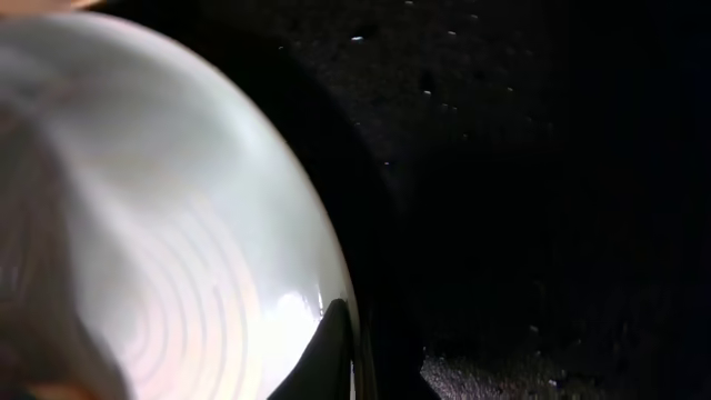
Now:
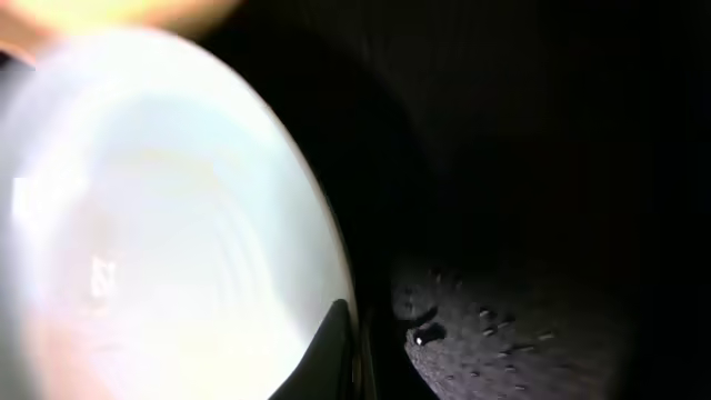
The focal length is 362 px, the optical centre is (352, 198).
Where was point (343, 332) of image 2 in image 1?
on the gripper
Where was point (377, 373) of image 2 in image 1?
on the gripper
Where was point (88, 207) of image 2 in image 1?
out of view
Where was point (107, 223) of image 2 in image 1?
out of view
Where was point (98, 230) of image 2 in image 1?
out of view
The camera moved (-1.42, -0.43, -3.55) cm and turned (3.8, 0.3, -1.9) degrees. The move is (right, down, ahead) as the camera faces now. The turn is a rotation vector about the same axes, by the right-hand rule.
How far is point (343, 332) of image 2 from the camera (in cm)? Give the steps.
Match in image 1: it moves with the camera, so can't triangulate
Depth ≈ 7.4 cm
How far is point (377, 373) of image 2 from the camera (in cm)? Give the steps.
Match in image 1: it moves with the camera, so can't triangulate
Depth ≈ 6.0 cm
